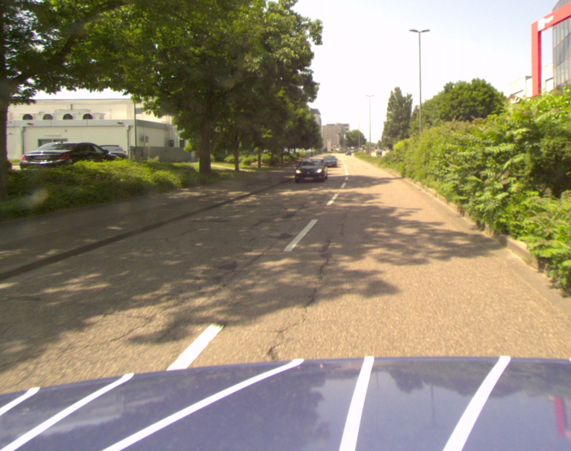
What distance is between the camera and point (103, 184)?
15.5 m

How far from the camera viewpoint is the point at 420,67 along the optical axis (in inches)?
1016

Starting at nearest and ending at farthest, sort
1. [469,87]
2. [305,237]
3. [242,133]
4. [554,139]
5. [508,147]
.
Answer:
[554,139] → [508,147] → [305,237] → [242,133] → [469,87]

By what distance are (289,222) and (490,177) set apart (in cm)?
538

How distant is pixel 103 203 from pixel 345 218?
7.48m

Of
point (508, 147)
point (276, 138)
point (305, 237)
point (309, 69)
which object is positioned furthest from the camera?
point (276, 138)

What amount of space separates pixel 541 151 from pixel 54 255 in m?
8.19

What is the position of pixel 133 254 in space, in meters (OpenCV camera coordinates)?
(-2.59, 0.44, 8.17)

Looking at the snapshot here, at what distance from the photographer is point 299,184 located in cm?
2245

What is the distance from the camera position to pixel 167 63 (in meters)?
19.5

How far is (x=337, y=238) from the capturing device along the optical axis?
812cm

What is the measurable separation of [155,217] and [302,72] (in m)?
15.6

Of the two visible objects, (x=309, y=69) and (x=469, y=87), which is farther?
(x=469, y=87)

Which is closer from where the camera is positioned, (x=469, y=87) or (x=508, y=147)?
(x=508, y=147)

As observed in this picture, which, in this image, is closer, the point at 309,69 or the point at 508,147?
the point at 508,147

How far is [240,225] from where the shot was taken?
34.4ft

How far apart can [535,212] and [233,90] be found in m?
20.6

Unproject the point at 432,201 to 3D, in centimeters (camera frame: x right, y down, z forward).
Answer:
(483, -73, 1251)

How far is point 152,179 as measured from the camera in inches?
678

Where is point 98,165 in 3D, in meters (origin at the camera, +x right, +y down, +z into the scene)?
(-7.13, -2.53, 17.72)

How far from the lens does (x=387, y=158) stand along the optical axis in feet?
129

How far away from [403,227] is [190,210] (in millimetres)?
6810

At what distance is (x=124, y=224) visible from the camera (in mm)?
10691
